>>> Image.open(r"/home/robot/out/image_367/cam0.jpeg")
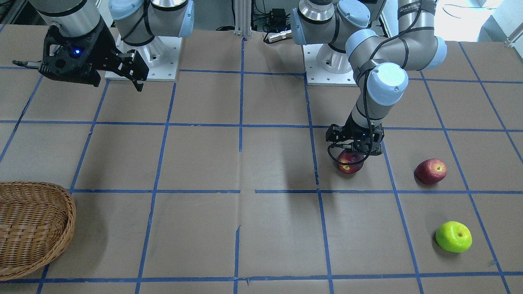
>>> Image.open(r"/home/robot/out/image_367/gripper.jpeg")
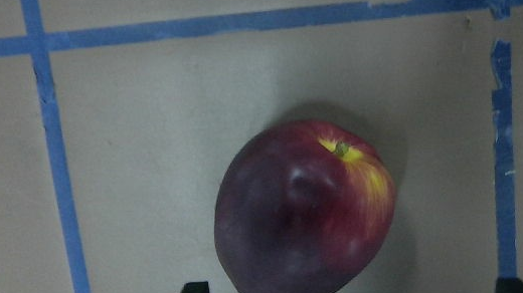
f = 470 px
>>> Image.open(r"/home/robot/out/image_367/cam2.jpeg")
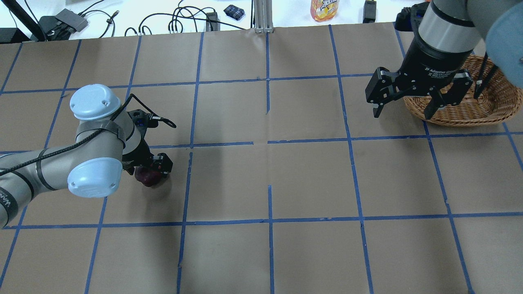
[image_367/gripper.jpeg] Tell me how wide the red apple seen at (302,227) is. 87 millimeters
